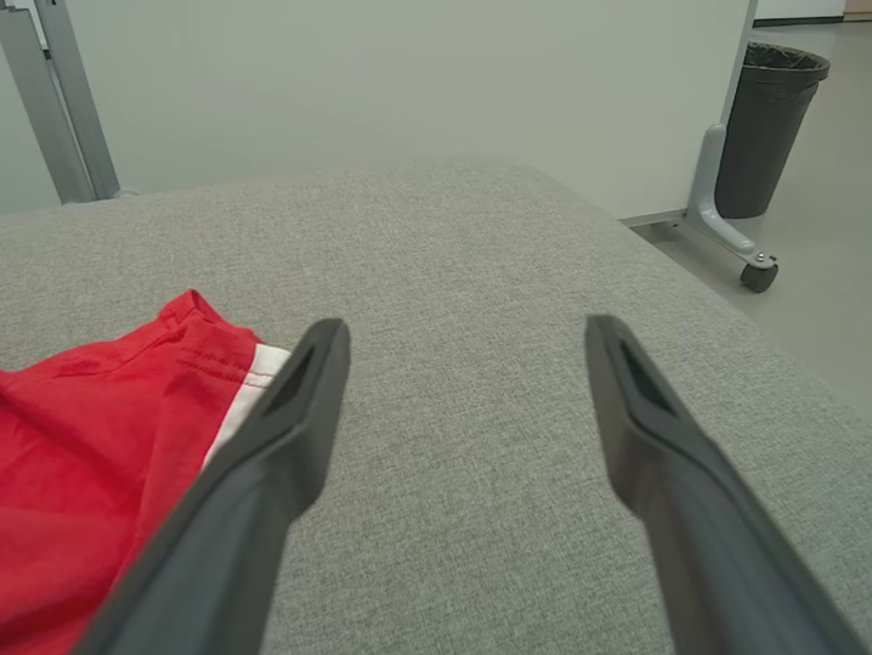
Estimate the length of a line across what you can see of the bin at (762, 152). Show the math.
True size ~ 33.6 cm
Edge pixels: (746, 216), (790, 49)
Size in pixels = sqrt((790 - 746)**2 + (216 - 49)**2) = 173 px
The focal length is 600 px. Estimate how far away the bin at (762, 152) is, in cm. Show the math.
Distance from the camera = focal length * true size / size in pixels = 600 * 33.6 / 173 = 116.5 cm
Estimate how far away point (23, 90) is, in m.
0.656
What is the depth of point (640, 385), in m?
0.090
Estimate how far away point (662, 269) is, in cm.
38.1
